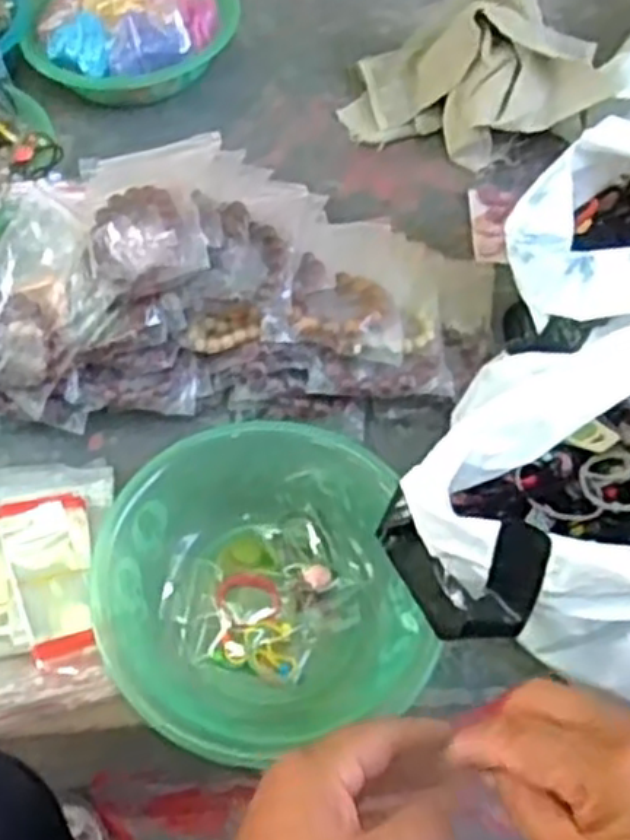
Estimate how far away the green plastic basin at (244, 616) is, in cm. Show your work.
Edge pixels: (96, 643), (441, 643)
Physical size ≈ 24.6 cm
Size in the image = 441 − 96 = 345 px
Focal length ≈ 940 px
Depth = focal length × physical size / size in the image = 940 × 24.6 / 345 = 67.0 cm
